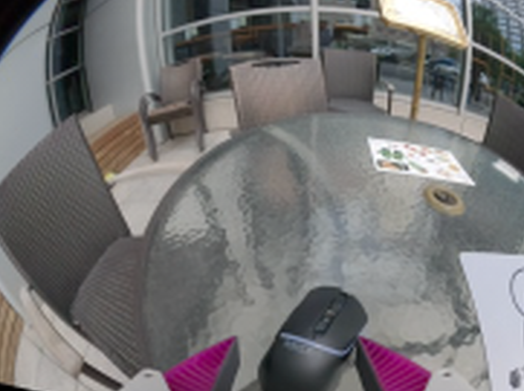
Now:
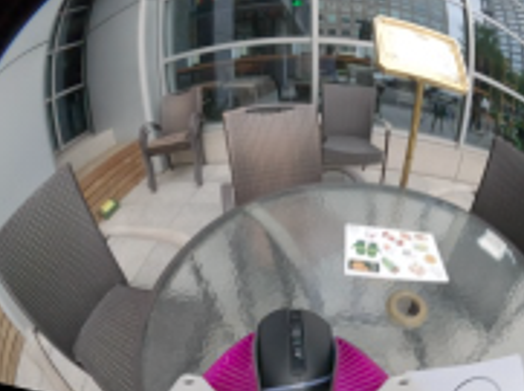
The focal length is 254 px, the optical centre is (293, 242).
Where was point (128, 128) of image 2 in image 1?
[127, 102]
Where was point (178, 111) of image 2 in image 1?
[177, 81]
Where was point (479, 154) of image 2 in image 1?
[479, 121]
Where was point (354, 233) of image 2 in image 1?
[377, 144]
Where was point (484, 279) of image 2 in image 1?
[507, 191]
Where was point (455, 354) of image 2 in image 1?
[501, 244]
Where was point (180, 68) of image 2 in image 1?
[178, 41]
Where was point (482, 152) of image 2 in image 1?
[482, 119]
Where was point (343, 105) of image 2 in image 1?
[344, 69]
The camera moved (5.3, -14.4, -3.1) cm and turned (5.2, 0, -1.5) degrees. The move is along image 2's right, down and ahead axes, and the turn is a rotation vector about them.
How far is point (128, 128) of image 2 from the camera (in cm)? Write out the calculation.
Match in image 1: (127, 102)
Lens distortion: too large to triangulate
Estimated depth: about 238.6 cm
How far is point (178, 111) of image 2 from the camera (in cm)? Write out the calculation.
Match in image 1: (177, 81)
Lens distortion: too large to triangulate
Estimated depth: about 235.9 cm
